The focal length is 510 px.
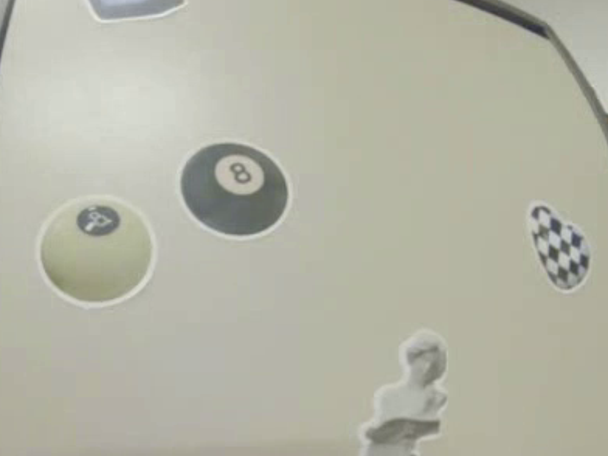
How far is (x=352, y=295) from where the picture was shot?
0.660ft

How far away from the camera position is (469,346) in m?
0.208

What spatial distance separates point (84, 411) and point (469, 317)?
165mm

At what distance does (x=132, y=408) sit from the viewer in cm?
16.3

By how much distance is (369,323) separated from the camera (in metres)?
0.199

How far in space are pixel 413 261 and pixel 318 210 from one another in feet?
0.150

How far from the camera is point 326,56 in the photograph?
0.249 metres

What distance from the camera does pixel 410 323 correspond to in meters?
0.204

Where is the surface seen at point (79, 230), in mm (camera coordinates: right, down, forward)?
(-85, -1, 185)

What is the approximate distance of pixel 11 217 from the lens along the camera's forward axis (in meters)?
0.181

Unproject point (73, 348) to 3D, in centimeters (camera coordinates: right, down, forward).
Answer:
(-8.4, 4.9, 16.7)

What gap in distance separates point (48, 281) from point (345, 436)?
5.23 inches

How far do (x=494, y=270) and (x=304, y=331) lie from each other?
0.100 m

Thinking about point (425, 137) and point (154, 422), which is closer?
point (154, 422)

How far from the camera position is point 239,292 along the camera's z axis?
0.623 ft

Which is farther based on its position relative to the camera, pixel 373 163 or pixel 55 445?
pixel 373 163

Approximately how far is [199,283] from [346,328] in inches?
2.36

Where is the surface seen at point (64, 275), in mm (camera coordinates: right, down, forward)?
(-90, 19, 176)

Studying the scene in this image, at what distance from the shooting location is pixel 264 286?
19.3 cm

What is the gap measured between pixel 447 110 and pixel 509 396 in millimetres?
155

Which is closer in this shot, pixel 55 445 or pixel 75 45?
pixel 55 445
